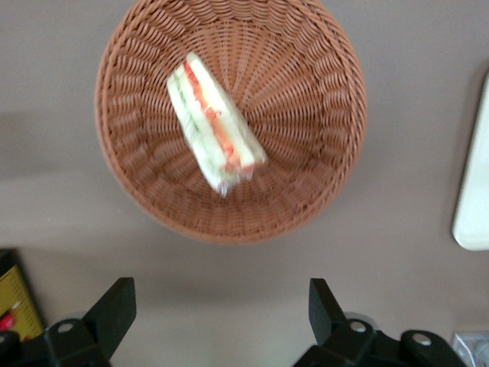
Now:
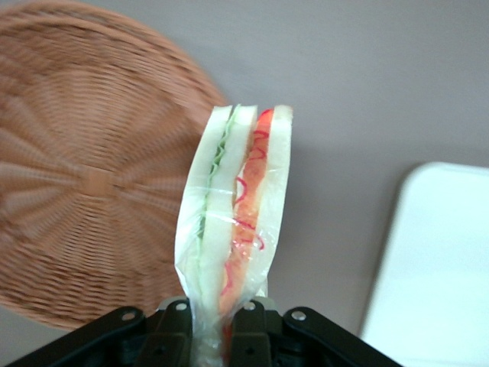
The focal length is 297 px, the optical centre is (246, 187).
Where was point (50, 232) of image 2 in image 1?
[195, 172]
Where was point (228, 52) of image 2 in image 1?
out of view
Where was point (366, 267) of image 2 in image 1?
[457, 160]
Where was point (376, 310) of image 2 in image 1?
[467, 196]
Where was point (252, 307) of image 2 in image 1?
on the gripper
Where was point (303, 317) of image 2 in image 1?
on the gripper
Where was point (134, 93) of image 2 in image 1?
[252, 41]
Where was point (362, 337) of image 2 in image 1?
[456, 222]
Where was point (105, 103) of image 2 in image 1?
[229, 54]
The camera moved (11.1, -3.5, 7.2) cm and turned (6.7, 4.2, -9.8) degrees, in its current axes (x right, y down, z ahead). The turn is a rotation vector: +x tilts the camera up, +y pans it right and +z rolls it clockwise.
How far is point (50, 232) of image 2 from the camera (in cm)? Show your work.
Match in image 1: (195, 172)
Lens distortion: small
Without the rotation = (195, 172) rotated by (-6.7, -4.2, 9.8) degrees = (173, 196)
Disparity in x = 173 - 50 = 123 px
Pixels from centre = 173 - 246 = -73 px
Depth = (focal length * move right - pixels from centre * move ahead) / disparity = (297 * 11.1 - (-73) * 7.2) / 123 = (3296.7 - (-525.6)) / 123 = 3822.3 / 123 = 31.1 cm
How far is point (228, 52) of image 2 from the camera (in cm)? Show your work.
Match in image 1: out of view, so can't triangulate
Estimated depth ~ 27.5 cm
